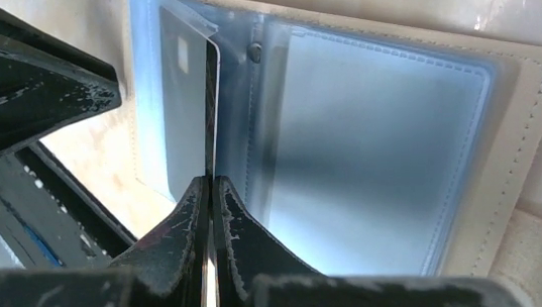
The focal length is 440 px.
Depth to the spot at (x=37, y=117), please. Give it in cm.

17.6 cm

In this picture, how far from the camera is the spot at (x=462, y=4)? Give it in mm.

110 mm

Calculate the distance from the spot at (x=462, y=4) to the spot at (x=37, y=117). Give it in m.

0.162 m

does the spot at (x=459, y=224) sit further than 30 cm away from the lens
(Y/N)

N

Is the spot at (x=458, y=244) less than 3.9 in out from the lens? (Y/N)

N

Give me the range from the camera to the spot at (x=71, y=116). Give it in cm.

18.4 cm

